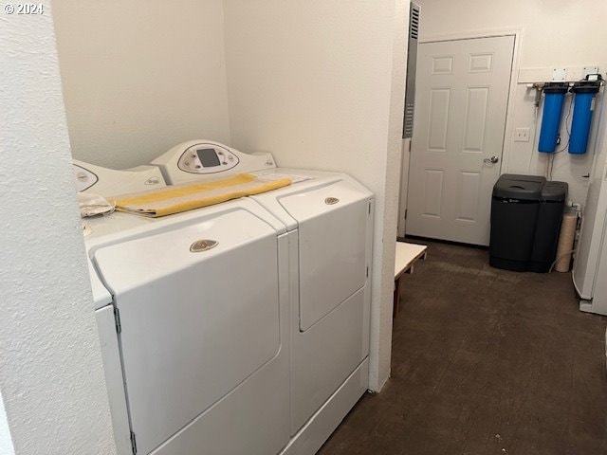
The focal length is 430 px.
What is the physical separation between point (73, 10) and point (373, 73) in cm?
122

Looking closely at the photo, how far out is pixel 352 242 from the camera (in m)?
1.91

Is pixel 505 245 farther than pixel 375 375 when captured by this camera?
Yes

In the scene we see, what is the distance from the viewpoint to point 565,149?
13.0 ft

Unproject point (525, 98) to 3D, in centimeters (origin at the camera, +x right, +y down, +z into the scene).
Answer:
(207, -121, 404)

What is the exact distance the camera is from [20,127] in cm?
61

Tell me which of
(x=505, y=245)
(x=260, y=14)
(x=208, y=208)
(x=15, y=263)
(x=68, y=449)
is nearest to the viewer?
(x=15, y=263)

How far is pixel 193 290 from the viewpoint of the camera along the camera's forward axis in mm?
1138

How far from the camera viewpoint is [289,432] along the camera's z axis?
1.67 m

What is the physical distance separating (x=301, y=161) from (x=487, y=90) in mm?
2842

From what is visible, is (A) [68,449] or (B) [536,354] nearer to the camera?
(A) [68,449]

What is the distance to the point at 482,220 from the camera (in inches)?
176

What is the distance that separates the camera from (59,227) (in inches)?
26.8

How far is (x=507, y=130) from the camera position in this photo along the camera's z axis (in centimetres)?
418

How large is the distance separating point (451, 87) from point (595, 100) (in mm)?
1234

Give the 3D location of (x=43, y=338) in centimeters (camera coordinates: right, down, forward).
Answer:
(-41, 18, 69)

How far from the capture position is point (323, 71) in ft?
6.62

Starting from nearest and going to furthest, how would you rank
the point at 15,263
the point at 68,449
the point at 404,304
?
the point at 15,263 < the point at 68,449 < the point at 404,304

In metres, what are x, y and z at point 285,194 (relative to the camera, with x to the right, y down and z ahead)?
(-0.07, -0.13, 1.67)

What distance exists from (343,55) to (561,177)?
3092 millimetres

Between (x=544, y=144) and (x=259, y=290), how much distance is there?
3.61 meters

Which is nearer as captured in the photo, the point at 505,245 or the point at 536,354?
the point at 536,354

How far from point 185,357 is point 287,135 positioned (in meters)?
1.37
